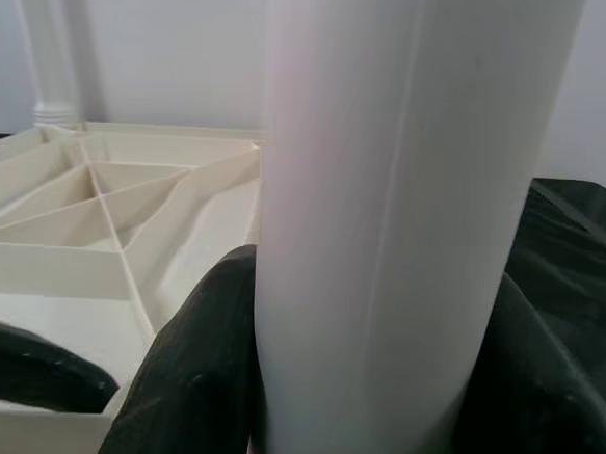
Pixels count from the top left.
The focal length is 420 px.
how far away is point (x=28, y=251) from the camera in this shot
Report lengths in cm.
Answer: About 25.5 cm
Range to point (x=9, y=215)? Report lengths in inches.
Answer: About 11.3 in
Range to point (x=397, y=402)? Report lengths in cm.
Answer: About 5.6 cm
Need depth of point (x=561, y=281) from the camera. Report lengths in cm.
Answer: About 30.6 cm
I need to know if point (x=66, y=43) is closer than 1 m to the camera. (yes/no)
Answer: Yes
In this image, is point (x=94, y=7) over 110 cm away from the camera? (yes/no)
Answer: No
